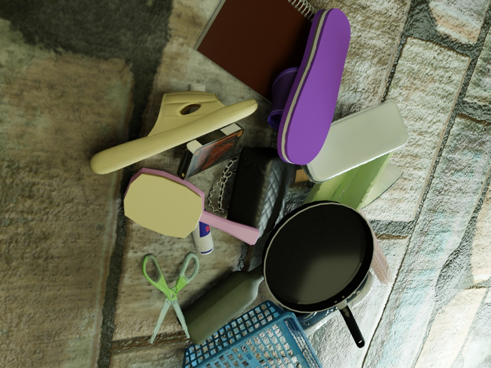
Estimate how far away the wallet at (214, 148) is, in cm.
75.7
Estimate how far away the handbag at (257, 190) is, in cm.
84.9
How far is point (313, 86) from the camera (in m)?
0.750
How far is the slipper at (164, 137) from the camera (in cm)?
68.4
